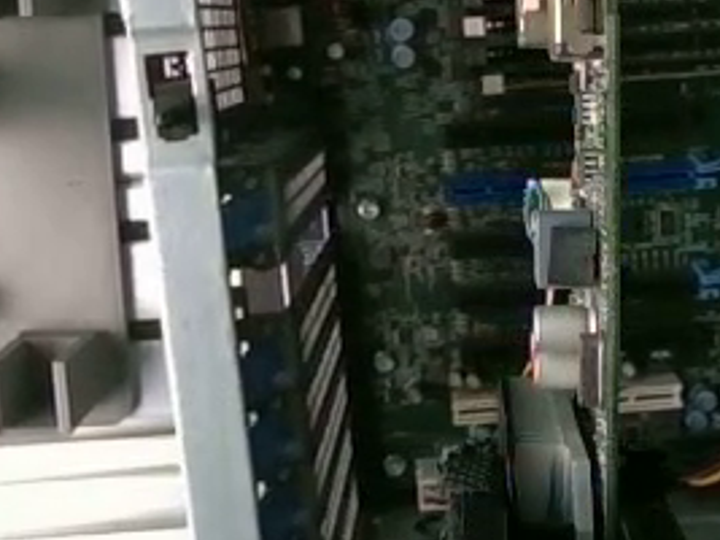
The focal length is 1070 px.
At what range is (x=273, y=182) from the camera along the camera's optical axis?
0.290m

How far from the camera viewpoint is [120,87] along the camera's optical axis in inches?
16.30

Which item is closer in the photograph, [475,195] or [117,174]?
[475,195]

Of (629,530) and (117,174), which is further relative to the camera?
(117,174)

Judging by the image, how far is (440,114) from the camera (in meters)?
0.385

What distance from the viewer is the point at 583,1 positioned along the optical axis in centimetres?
13.7

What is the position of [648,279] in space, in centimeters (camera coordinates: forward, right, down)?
(39.0, 10.8, 0.4)

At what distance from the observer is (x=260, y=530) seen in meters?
0.267

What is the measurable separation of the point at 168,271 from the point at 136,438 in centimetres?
21.1

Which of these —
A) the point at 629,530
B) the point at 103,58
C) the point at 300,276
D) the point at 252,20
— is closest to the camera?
the point at 629,530

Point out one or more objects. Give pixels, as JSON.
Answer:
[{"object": "gpu", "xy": [567, 249]}]

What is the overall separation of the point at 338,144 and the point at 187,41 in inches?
6.16

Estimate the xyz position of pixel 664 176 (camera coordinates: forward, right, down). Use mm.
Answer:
(376, 111, -34)

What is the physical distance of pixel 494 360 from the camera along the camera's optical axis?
0.401 m

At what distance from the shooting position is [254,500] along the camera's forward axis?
0.861ft

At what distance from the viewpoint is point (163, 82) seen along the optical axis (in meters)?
0.242

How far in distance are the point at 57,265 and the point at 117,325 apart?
0.032 m

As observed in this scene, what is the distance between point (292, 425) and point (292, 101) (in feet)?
0.420
